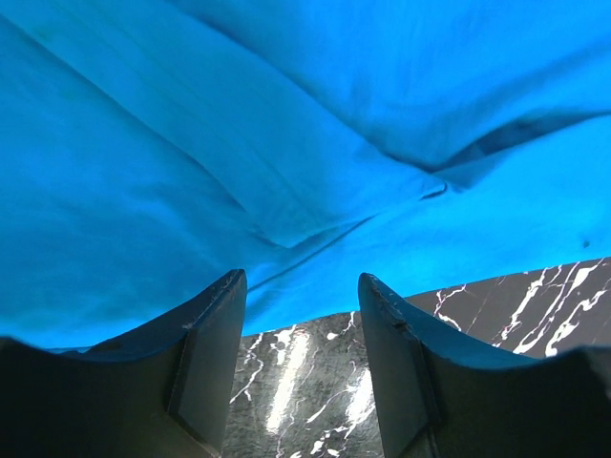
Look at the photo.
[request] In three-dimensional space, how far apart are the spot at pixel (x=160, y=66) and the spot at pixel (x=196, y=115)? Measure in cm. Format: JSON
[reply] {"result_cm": 1.9}
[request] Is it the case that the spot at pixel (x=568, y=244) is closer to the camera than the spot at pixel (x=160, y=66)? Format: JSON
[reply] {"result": false}
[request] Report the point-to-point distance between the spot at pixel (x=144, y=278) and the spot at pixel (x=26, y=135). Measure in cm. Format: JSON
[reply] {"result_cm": 6.6}
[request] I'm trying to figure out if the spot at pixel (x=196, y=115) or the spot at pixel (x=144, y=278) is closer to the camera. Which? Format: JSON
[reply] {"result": "spot at pixel (x=196, y=115)"}
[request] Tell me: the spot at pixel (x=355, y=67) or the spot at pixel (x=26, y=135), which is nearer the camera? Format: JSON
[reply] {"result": "spot at pixel (x=26, y=135)"}
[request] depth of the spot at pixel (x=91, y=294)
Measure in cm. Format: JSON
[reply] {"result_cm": 14.9}
